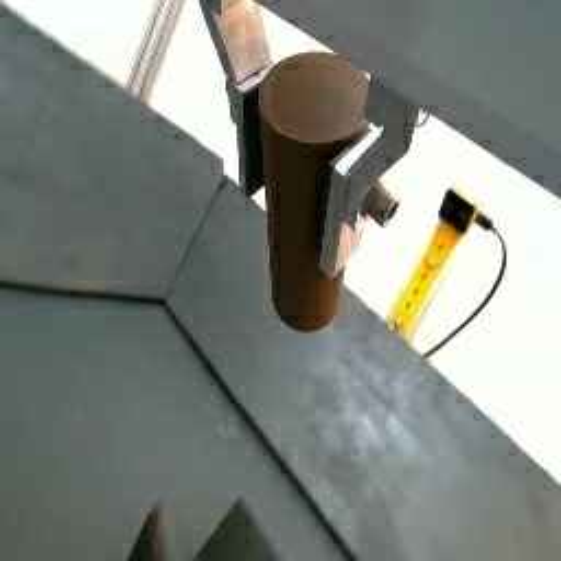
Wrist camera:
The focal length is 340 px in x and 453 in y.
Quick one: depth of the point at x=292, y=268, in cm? 15.1 centimetres.
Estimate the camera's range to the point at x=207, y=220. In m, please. 0.552 metres.
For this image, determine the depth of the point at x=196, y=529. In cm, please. 25.6 centimetres.
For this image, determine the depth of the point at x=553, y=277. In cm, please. 46.9 centimetres.
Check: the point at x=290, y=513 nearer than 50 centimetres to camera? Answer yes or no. Yes.
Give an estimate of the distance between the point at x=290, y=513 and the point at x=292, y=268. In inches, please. 9.8 inches.
